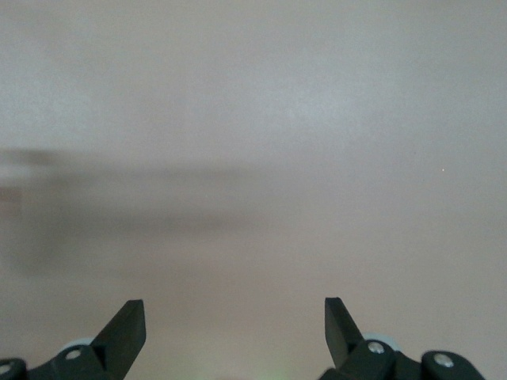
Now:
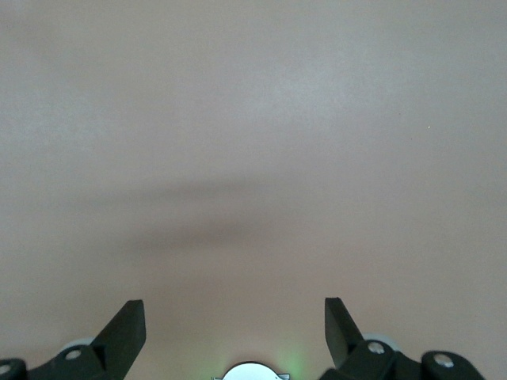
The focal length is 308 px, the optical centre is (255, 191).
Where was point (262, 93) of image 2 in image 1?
[276, 114]
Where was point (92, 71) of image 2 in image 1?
[99, 70]
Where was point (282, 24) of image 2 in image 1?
[305, 46]
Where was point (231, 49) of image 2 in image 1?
[249, 65]
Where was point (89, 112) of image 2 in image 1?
[91, 113]
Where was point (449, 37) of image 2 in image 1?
[475, 80]
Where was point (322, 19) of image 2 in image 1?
[347, 45]
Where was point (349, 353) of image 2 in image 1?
on the gripper
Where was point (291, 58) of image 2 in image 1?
[310, 81]
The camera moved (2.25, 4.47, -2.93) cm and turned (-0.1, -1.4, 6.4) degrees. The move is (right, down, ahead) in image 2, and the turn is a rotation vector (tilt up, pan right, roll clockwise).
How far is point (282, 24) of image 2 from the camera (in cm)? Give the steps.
Same point in image 1: (305, 46)
Lens distortion: small
Corrected for the turn = (305, 46) rotated by (0.1, 1.4, -6.4) degrees = (296, 40)
Disparity in y = 40 − 24 = 16 px
Pixels from centre = 40 − 191 = -151 px
Depth = (focal length × move down − pixels from centre × move ahead) ÷ disparity = (308 × 4.47 − (-151) × (-2.93)) ÷ 16 = (1376.76 − 442.43) ÷ 16 = 934.33 ÷ 16 = 58.4 cm
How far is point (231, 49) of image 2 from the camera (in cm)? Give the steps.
Same point in image 1: (249, 65)
Lens distortion: small
Corrected for the turn = (249, 65) rotated by (0.1, 1.4, -6.4) degrees = (242, 66)
Disparity in y = 66 − 49 = 17 px
Pixels from centre = 66 − 191 = -125 px
Depth = (focal length × move down − pixels from centre × move ahead) ÷ disparity = (308 × 4.47 − (-125) × (-2.93)) ÷ 17 = (1376.76 − 366.25) ÷ 17 = 1010.51 ÷ 17 = 59.4 cm
